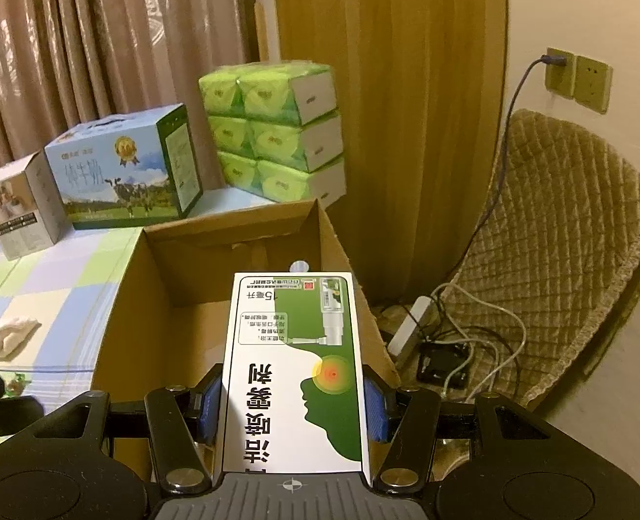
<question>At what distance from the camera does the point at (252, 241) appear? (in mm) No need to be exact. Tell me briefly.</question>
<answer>Approximately 426 mm.</answer>
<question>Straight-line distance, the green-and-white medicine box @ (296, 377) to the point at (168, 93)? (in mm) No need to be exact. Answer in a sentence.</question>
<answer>The distance is about 1467 mm.</answer>
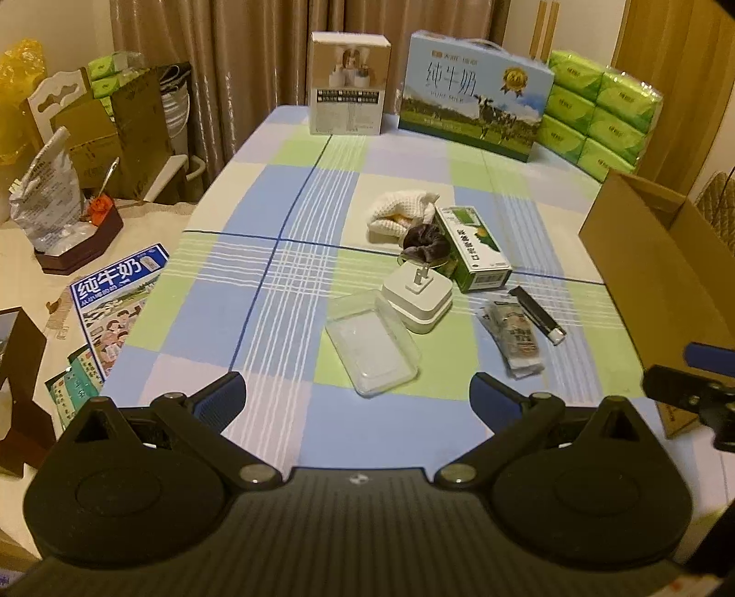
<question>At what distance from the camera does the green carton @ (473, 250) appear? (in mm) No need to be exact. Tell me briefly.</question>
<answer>Approximately 356 mm.</answer>
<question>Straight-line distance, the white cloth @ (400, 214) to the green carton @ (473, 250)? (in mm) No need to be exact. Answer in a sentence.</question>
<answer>The distance is about 92 mm.</answer>
